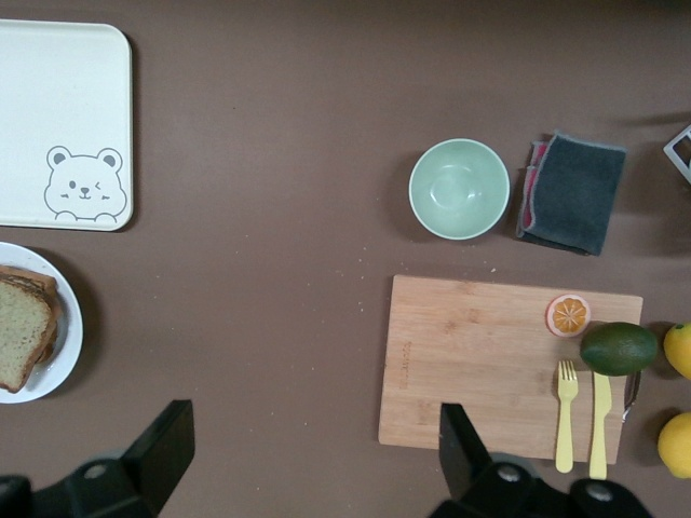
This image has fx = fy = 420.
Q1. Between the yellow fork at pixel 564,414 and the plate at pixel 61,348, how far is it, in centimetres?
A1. 69.5 centimetres

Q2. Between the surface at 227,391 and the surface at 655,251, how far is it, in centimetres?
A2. 61.8 centimetres

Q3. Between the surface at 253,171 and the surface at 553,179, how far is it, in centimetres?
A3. 39.1 centimetres

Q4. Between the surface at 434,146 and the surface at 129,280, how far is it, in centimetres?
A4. 45.1 centimetres

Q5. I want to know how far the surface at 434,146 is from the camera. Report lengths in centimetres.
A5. 50.2 centimetres

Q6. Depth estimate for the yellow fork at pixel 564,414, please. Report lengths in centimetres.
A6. 56.2 centimetres

